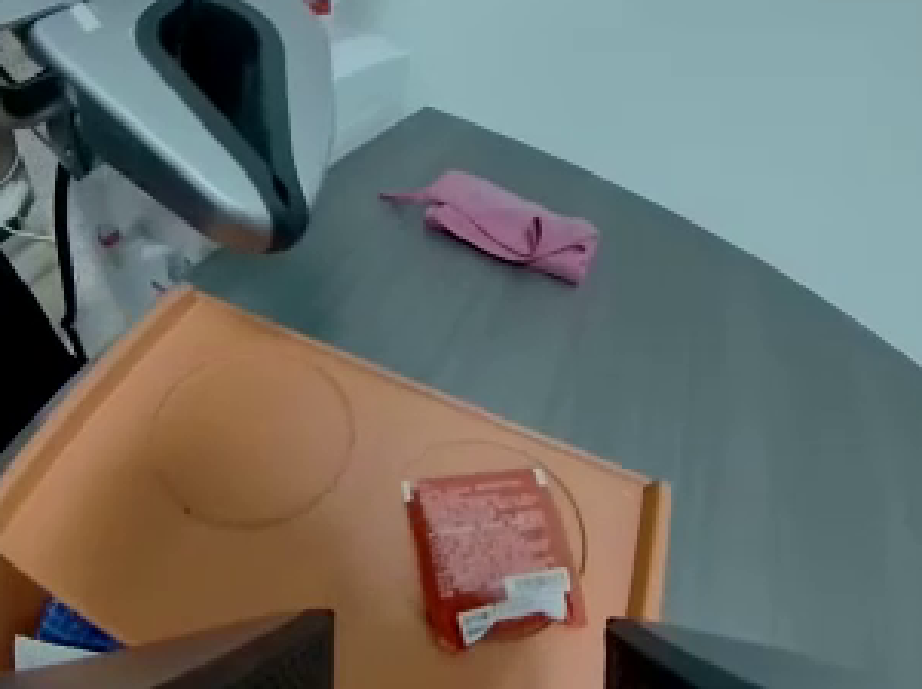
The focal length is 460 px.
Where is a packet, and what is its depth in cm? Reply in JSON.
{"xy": [491, 552], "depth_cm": 16.0}
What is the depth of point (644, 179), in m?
0.52
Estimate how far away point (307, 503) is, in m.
0.16
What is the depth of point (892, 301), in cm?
48.4
